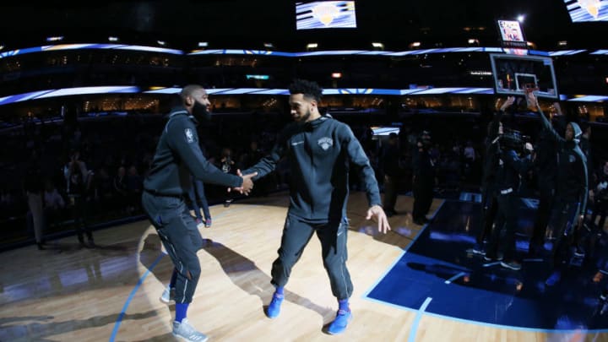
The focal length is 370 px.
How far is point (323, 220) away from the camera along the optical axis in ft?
9.63

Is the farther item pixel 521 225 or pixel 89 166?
pixel 89 166

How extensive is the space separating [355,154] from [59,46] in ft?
80.5

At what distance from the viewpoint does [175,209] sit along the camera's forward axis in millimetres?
2812

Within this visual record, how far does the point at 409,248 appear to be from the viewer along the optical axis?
5375mm

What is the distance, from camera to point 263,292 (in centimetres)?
385

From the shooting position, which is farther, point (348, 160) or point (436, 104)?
point (436, 104)

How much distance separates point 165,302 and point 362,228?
145 inches

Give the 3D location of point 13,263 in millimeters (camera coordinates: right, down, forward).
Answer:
(-3826, 1225, 4863)

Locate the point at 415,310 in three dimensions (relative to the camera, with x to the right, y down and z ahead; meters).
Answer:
(1.05, 1.31, 3.47)

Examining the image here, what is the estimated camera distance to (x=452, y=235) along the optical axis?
6.06 metres

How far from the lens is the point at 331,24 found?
2241 cm

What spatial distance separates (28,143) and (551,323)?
58.1 feet

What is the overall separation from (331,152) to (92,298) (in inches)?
115

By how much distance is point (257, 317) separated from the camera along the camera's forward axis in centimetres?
330

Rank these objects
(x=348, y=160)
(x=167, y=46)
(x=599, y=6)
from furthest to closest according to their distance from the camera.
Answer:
1. (x=167, y=46)
2. (x=599, y=6)
3. (x=348, y=160)

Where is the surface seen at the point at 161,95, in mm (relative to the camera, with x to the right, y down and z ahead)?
(-10403, -5556, 26953)

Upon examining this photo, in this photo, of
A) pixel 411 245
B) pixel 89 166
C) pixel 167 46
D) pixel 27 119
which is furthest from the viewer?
pixel 167 46

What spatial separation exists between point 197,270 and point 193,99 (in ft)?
4.36

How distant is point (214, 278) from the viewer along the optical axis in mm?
4242

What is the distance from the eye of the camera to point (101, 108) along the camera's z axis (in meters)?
26.9

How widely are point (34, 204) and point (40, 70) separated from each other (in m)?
22.9
